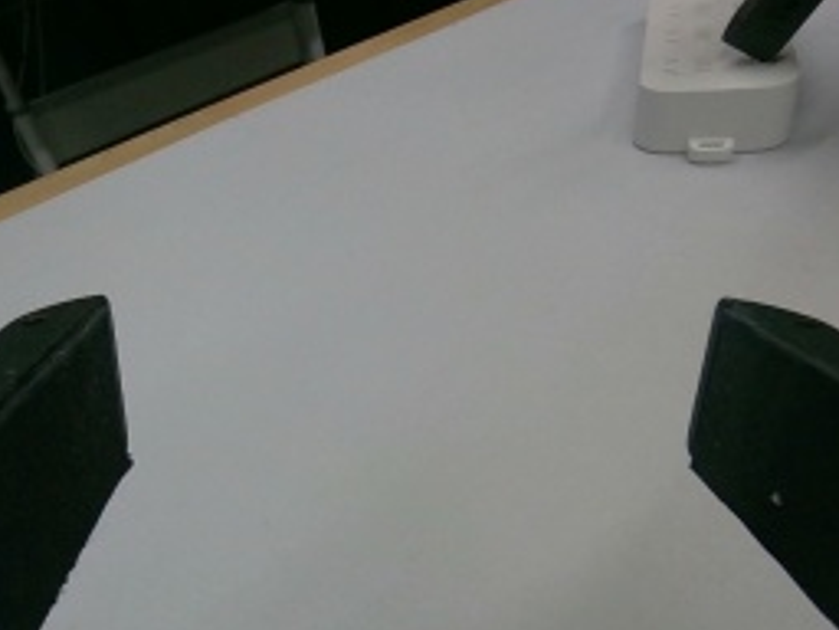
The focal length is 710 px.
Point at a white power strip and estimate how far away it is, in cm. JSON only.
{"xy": [716, 96], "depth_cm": 31.9}
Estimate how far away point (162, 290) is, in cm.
34.1
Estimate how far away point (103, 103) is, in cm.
164.4
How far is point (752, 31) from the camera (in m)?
0.321
